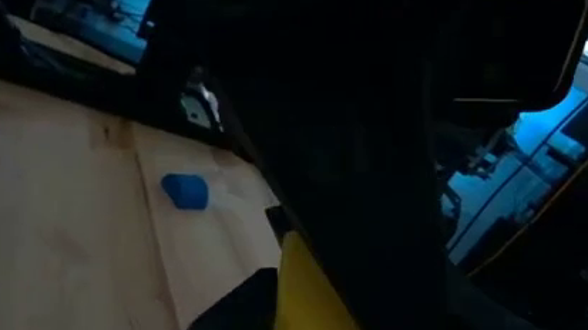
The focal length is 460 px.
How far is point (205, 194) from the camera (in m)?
0.438
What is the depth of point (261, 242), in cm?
44.6
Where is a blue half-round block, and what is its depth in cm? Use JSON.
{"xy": [184, 187], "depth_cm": 42.5}
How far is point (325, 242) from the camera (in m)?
0.086
